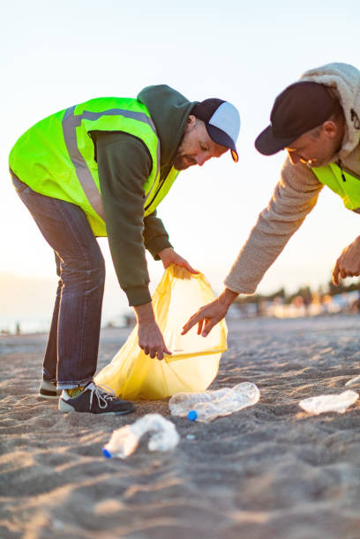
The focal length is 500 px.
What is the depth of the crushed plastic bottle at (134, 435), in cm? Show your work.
Opposite edges: (102, 449), (179, 436)
True size: about 26.4 cm
Size in pixels = sqrt((179 - 102)^2 + (449 - 436)^2) = 78 px
Distance from the camera = focal length * true size / size in pixels = 500 * 26.4 / 78 = 169.2 cm
